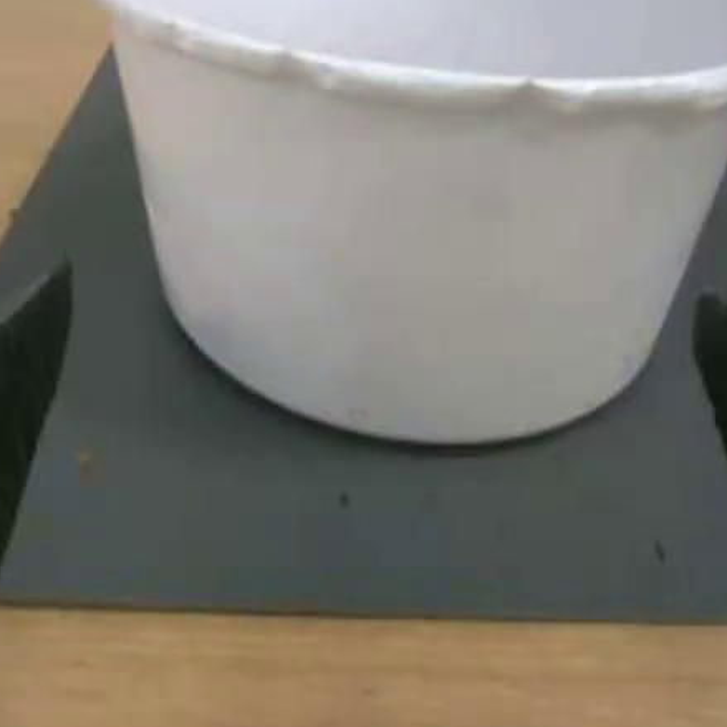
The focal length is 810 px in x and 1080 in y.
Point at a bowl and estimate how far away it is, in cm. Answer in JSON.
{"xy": [434, 166], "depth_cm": 19.3}
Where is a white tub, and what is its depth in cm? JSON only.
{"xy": [376, 305], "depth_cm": 21.8}
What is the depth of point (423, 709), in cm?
18.9
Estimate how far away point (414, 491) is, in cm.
23.5
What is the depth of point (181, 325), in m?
0.287
